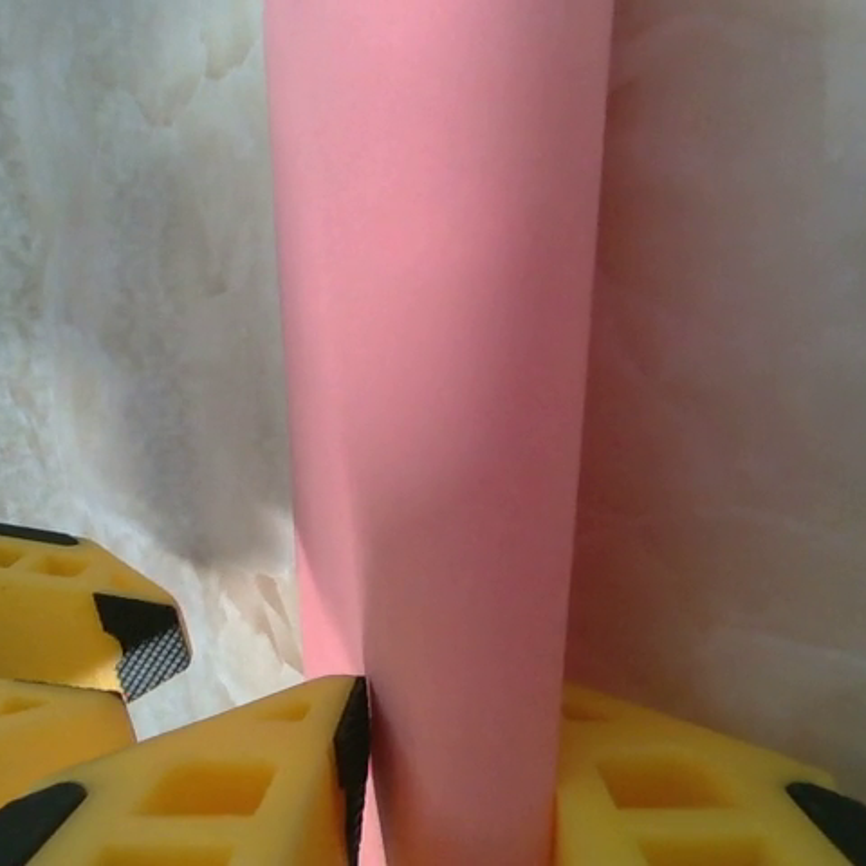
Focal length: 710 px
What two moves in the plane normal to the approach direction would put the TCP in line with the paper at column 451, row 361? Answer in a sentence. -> Jog 1 millimetre right and 51 millimetres up.
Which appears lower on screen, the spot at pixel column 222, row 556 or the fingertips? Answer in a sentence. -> The fingertips are lower in the photo.
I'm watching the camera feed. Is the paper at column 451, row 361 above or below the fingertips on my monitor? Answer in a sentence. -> In the frame, the paper at column 451, row 361 is above the fingertips.
